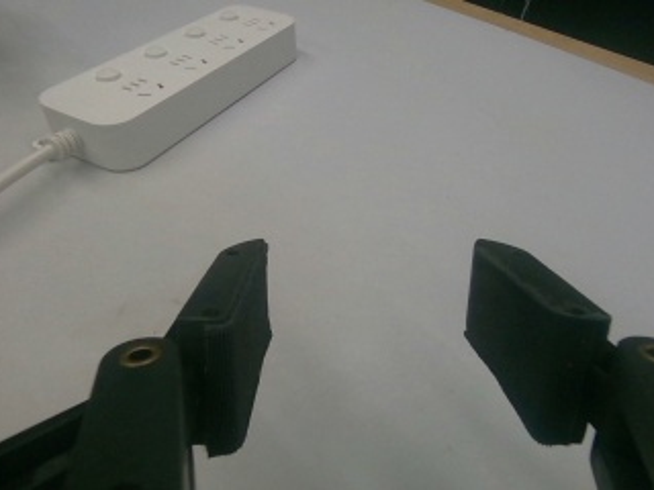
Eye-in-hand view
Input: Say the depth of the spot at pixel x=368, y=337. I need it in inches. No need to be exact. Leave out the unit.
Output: 7
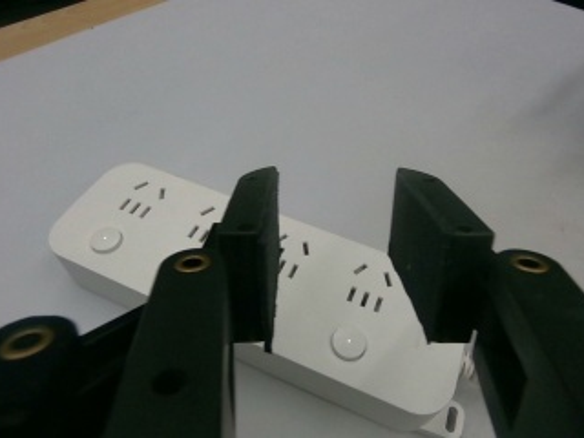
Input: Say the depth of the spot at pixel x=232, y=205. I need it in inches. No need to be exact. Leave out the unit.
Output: 4
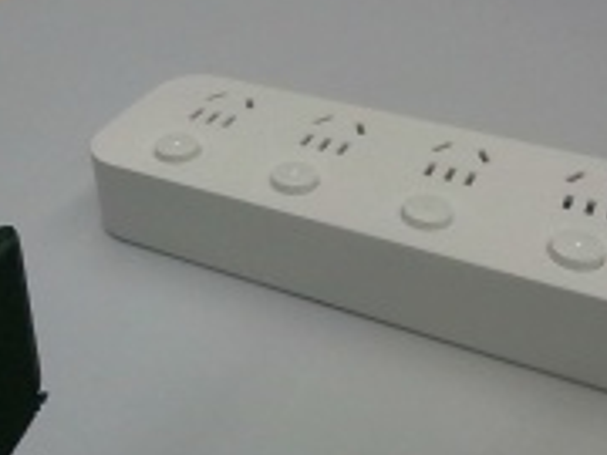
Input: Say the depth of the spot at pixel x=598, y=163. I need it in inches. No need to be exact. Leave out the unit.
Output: 9
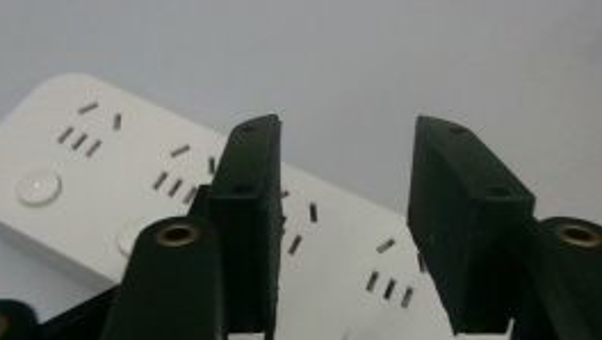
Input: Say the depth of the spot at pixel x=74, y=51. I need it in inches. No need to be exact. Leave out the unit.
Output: 10
